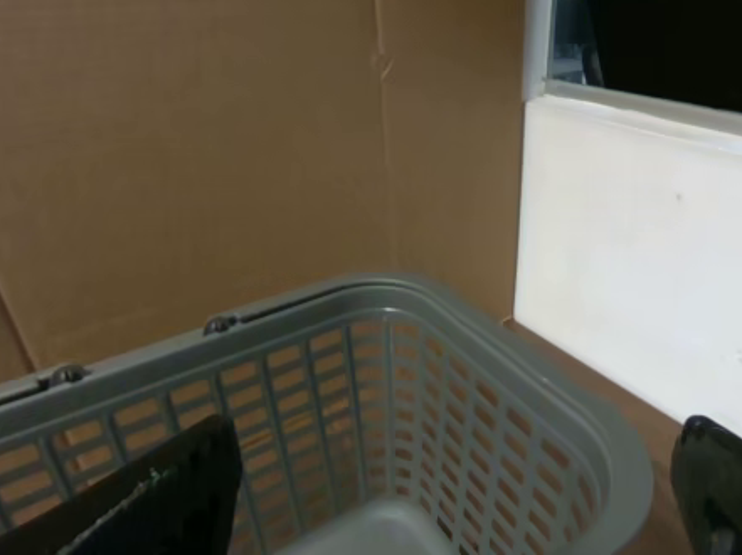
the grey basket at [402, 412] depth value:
19.6 inches
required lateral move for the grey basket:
left
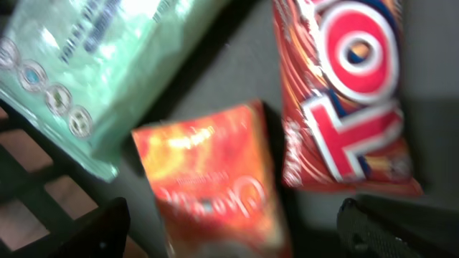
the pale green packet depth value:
3.9 inches
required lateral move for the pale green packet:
left
